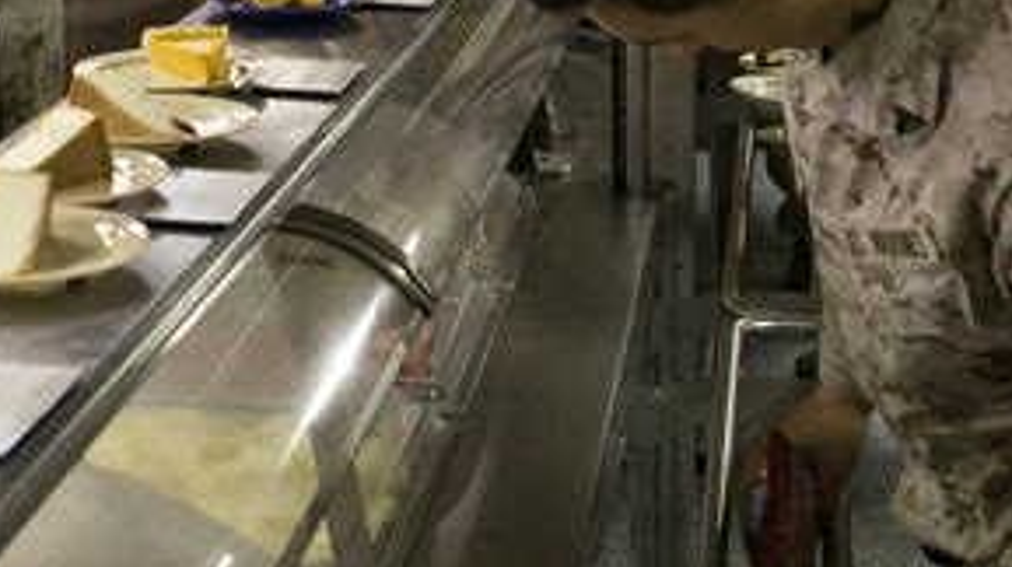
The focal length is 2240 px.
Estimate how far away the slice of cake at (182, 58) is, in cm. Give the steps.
Opposite edges: (146, 58), (233, 58)
Physical size ≈ 8.6 cm
Apparent size = 233 − 146 = 87 px
Depth = focal length × physical size ÷ apparent size = 2240 × 8.6 ÷ 87 = 221.4 cm
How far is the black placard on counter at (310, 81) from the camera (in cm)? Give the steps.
Opposite edges: (243, 68), (363, 74)
Physical size ≈ 12.5 cm
Apparent size = √((363 − 243)² + (74 − 68)²) = 120 px
Depth = focal length × physical size ÷ apparent size = 2240 × 12.5 ÷ 120 = 233.3 cm
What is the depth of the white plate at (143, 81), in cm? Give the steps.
Opposite edges: (71, 73), (241, 73)
Physical size ≈ 17.2 cm
Apparent size = 241 − 71 = 170 px
Depth = focal length × physical size ÷ apparent size = 2240 × 17.2 ÷ 170 = 226.6 cm
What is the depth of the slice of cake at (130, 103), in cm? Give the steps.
Opposite edges: (72, 73), (185, 148)
Physical size ≈ 12.1 cm
Apparent size = √((185 − 72)² + (148 − 73)²) = 136 px
Depth = focal length × physical size ÷ apparent size = 2240 × 12.1 ÷ 136 = 199.3 cm
